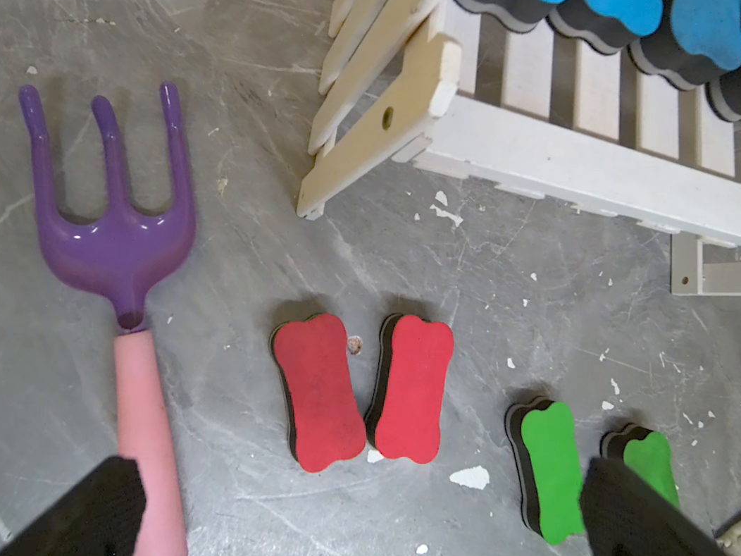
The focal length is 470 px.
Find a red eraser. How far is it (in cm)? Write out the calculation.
Location: (306, 344)
Edges: (287, 399), (351, 387)
Size in pixels = sqrt((351 - 287)^2 + (399 - 387)^2) = 65 px
Actual size: about 3.4 cm
Depth = focal length * actual size / size in pixels = 470 * 3.4 / 65 = 24.6 cm
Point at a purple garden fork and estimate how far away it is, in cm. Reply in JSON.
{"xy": [114, 256], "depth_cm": 23.3}
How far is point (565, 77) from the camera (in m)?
0.189
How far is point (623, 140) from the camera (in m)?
0.189
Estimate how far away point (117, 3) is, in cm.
26.0
